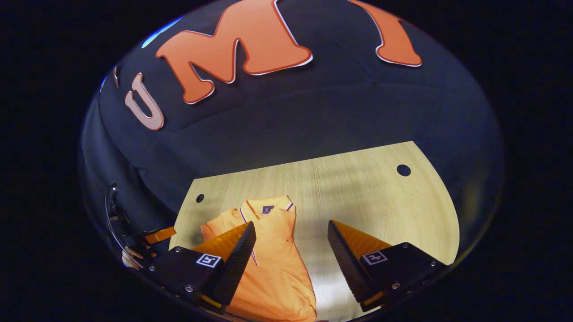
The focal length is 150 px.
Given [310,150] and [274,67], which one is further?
[310,150]

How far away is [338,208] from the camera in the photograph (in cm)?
37.7

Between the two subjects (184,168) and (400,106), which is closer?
(400,106)

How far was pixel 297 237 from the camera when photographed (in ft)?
1.145

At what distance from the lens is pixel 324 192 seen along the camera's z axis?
0.432m

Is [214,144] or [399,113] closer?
[399,113]

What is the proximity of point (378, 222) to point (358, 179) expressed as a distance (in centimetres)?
17.4

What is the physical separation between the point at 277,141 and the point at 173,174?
58.8 cm

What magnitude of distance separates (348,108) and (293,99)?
0.150 metres

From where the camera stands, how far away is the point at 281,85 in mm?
288

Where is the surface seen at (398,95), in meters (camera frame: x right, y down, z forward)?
(0.309, -0.220, 0.261)

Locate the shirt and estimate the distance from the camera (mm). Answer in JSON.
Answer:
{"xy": [273, 264], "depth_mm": 295}

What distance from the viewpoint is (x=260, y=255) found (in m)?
0.323

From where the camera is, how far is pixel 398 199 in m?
0.318

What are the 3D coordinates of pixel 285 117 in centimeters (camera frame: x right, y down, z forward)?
(-0.4, -14.6, 37.8)

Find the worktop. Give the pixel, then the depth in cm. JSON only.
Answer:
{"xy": [367, 192], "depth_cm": 37.8}

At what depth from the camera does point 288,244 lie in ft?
1.090

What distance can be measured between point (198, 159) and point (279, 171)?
0.364 meters

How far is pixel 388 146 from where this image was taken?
0.466 meters
